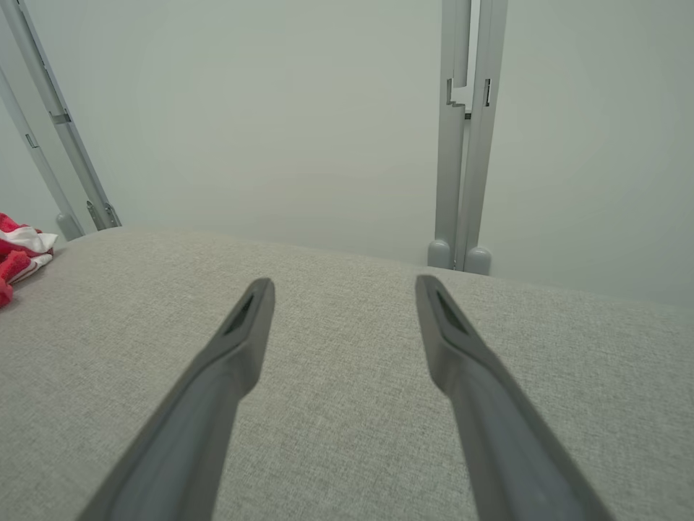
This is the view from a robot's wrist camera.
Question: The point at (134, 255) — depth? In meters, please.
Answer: 0.427

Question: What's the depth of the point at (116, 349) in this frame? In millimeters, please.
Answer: 277

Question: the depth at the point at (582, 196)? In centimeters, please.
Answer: 50.4

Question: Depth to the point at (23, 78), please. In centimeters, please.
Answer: 82.4

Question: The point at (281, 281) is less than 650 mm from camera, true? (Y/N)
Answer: Y

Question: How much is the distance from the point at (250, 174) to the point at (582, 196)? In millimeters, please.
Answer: 597

